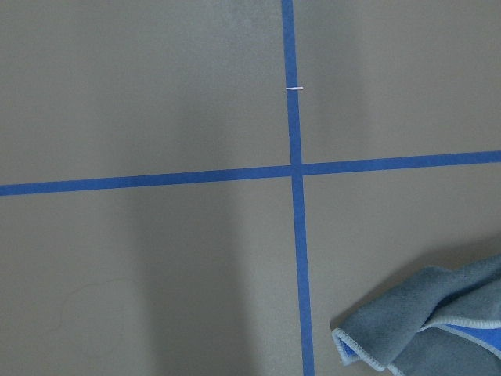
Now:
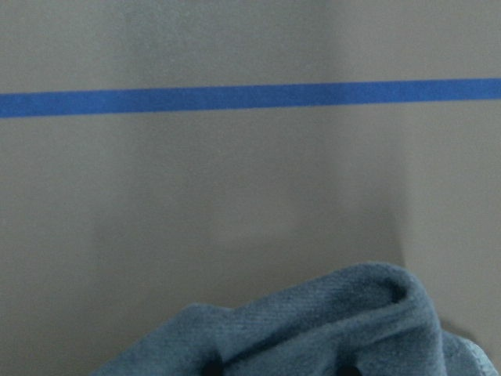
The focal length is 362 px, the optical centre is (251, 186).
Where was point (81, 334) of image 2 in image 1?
[363, 281]
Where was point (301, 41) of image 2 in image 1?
[481, 128]
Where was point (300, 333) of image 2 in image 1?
[491, 281]
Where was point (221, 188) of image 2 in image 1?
[437, 207]
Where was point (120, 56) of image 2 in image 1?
[385, 141]
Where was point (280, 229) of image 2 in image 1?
[469, 229]
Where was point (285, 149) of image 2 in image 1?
[472, 186]
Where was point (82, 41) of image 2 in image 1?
[367, 134]
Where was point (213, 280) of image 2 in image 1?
[432, 256]
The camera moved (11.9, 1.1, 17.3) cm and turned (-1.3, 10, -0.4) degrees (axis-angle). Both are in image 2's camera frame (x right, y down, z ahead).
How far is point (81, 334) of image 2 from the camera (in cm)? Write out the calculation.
Same point in image 1: (363, 281)
Lens distortion: small
Corrected for the turn = (363, 281) rotated by (1.3, -10, 0.4) degrees = (296, 269)
Shift in x = 296 - 81 = 215 px
Pixels from centre = 296 - 251 = 45 px
Depth = (focal length * move right - pixels from centre * move ahead) / shift = (362 * 11.9 - 45 * 17.3) / 215 = (4307.8 - 778.5) / 215 = 3529.3 / 215 = 16.4 cm
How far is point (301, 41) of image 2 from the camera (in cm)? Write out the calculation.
Same point in image 1: (481, 128)
Lens distortion: small
Corrected for the turn = (481, 128) rotated by (1.3, -10, 0.4) degrees = (401, 126)
Shift in x = 401 - 301 = 100 px
Pixels from centre = 401 - 251 = 150 px
Depth = (focal length * move right - pixels from centre * move ahead) / shift = (362 * 11.9 - 150 * 17.3) / 100 = (4307.8 - 2595) / 100 = 1712.8 / 100 = 17.1 cm
